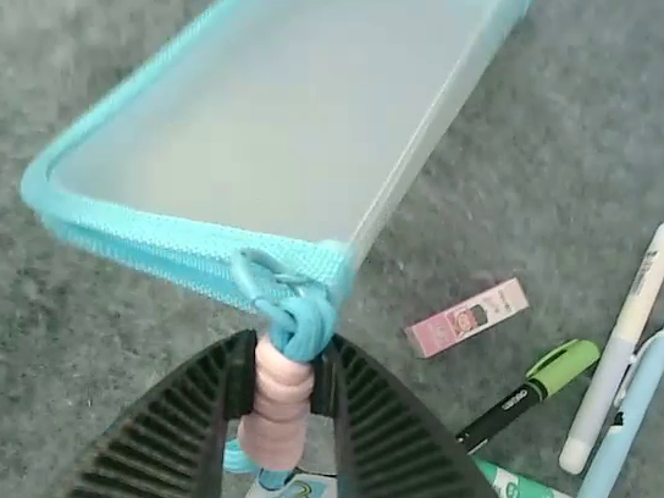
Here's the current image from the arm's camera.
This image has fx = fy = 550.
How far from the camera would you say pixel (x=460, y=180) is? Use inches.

11.6 inches.

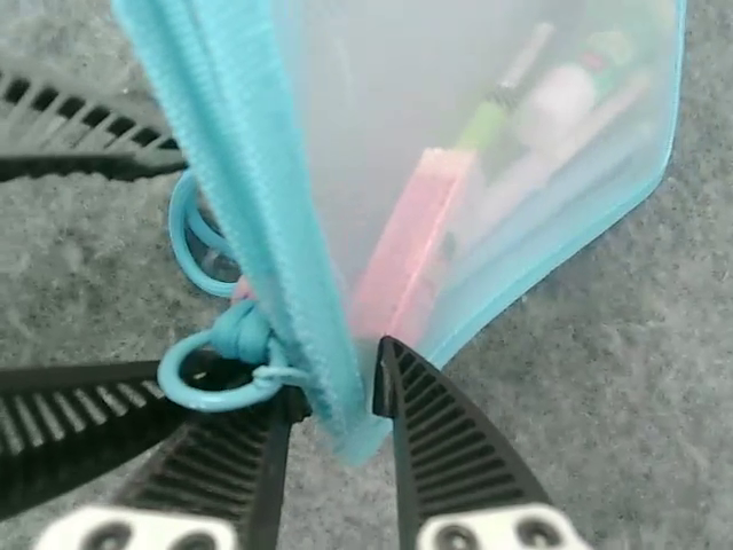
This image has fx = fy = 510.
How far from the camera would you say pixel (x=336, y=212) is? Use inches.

6.7 inches.

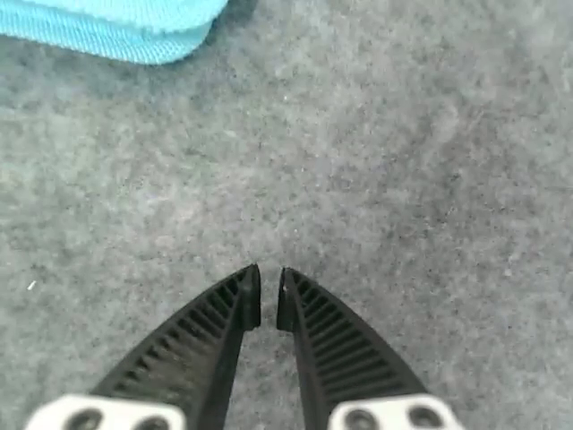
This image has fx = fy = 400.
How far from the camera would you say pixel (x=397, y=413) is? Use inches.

2.8 inches.

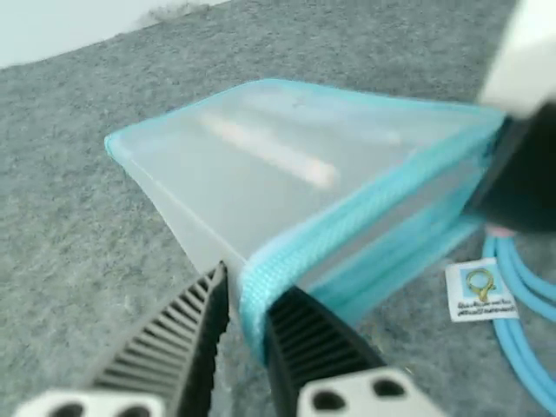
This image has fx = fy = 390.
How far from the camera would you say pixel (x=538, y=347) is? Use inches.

6.9 inches.

